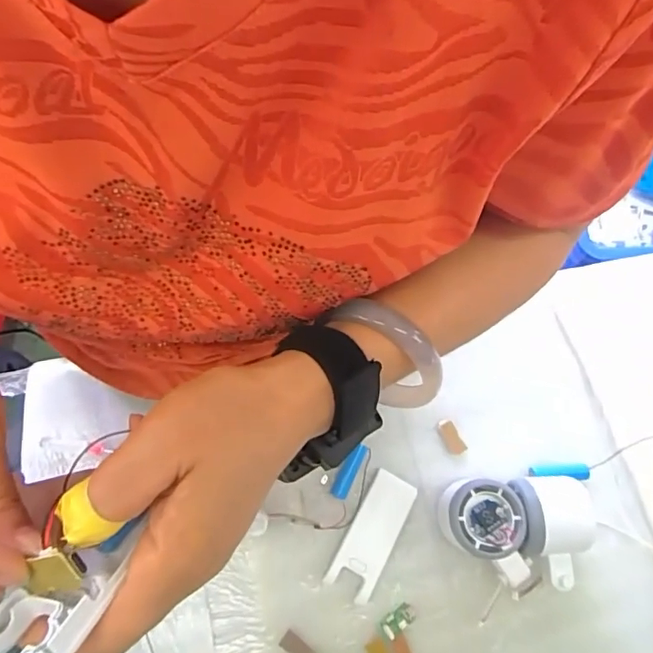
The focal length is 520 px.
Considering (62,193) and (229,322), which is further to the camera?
(229,322)

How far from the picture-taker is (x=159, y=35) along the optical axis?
141 mm

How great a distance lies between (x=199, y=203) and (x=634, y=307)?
0.480 m

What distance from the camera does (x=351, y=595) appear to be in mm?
431

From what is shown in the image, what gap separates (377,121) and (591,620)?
45.2 cm

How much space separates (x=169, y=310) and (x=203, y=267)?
30 mm

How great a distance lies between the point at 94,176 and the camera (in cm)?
19.1

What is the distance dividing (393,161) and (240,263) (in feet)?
0.257

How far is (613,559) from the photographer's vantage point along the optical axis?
1.468 ft

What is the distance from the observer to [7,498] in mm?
196

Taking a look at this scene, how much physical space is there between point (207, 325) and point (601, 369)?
40.2 centimetres

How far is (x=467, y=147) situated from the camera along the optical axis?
195 millimetres

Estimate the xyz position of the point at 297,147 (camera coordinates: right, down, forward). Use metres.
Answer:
(-0.011, -0.064, 0.185)

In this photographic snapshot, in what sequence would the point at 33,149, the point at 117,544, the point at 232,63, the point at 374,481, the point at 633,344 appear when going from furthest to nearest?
the point at 633,344, the point at 374,481, the point at 117,544, the point at 33,149, the point at 232,63

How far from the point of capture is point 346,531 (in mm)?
437

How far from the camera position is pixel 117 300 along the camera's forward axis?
0.235 m

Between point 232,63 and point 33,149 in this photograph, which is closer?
point 232,63

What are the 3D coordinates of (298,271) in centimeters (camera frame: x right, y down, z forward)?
(-1.2, -2.3, 21.5)

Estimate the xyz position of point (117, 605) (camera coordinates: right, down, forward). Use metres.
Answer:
(-0.073, 0.098, 0.182)

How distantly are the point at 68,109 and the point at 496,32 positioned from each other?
141mm

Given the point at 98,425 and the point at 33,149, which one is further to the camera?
the point at 98,425

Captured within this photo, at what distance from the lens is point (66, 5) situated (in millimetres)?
132

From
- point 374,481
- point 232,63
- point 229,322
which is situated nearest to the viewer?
point 232,63
